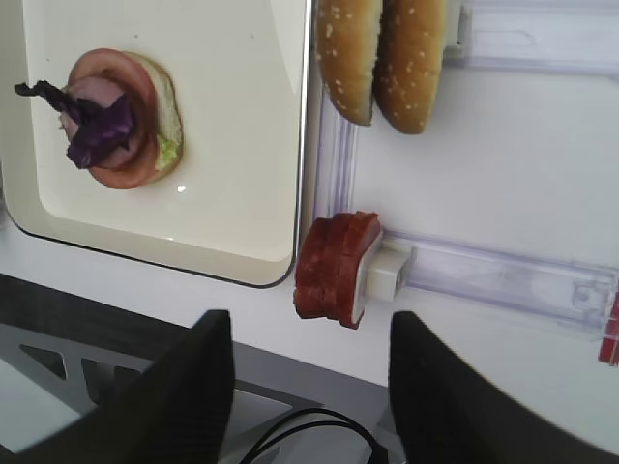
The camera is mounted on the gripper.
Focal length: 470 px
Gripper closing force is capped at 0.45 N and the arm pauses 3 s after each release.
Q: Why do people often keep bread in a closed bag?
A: It helps stop the bread from drying out.
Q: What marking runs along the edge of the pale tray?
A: A thin dark line
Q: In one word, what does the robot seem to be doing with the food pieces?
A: Assembling
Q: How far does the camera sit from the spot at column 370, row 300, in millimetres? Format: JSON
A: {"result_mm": 310}
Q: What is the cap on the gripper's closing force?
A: 0.45 N
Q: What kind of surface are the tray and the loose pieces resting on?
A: A white tabletop
